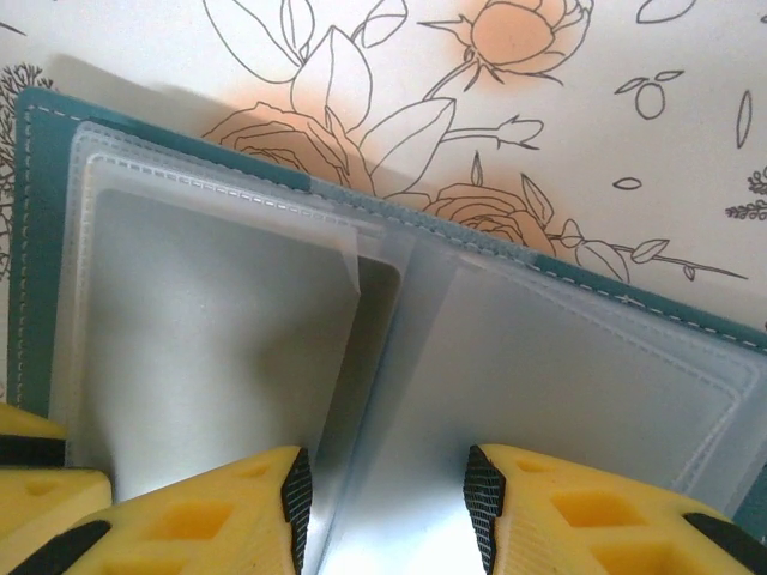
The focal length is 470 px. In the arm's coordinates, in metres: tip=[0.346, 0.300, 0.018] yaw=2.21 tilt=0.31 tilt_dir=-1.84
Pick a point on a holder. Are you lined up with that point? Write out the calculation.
Holder: at (35, 241)
Spot straight below the gripper: (392, 465)
Offset right in the image ~ -0.072 m
Offset up in the image ~ 0.045 m
Image right, in the arm's axes = (cos(yaw), sin(yaw)) = (cos(2.21), sin(2.21)) = (-0.597, 0.803)
Image up, in the arm's axes = (-sin(yaw), cos(yaw)) = (-0.803, -0.597)
Move = offset right * image right + offset up * image up = -0.072 * (-0.597, 0.803) + 0.045 * (-0.803, -0.597) = (0.007, -0.085) m
Target = tip + move = (0.346, 0.300) + (0.007, -0.085) = (0.353, 0.215) m
Length of the move = sqrt(0.007**2 + (-0.085)**2) = 0.085 m
Lined up (within 0.02 m)? 0.085 >= 0.02, so no
